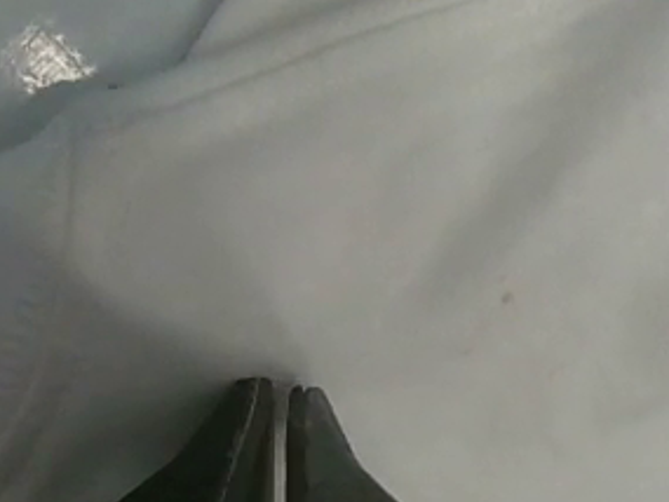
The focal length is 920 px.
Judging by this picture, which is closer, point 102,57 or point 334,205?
point 102,57

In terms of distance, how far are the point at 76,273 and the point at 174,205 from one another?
1.8cm

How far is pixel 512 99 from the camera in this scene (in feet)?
0.515

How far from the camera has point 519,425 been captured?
0.178 metres

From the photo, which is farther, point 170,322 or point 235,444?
point 170,322

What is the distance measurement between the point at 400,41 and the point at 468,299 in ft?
0.156

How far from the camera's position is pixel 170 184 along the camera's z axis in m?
0.136

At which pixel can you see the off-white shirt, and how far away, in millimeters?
(550, 224), 165 millimeters

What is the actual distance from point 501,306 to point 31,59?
90mm

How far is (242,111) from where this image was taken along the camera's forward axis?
13.7 centimetres

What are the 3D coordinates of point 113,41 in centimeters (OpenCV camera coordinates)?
(-3.1, -3.0, 12.9)

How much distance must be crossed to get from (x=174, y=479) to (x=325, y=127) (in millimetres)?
64

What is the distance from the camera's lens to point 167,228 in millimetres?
138

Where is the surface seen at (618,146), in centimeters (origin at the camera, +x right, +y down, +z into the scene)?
(5.1, -1.9, 16.4)

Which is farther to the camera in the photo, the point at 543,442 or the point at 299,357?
the point at 543,442

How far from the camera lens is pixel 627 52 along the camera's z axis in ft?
0.524

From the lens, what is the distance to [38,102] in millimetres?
126

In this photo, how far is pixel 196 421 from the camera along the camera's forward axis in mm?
148
